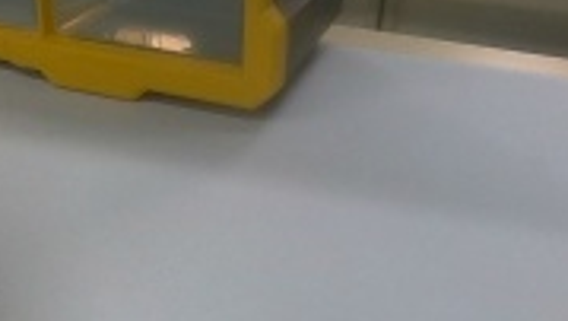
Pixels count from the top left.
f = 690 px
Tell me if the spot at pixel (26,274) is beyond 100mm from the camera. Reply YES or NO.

YES.

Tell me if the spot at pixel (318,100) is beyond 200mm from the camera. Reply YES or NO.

YES.

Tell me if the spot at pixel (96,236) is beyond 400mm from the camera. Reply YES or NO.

NO.

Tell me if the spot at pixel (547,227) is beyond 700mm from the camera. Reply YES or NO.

NO.

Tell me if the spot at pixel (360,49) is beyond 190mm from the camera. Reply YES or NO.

YES.

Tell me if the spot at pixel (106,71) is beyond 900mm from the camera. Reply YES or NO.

NO.

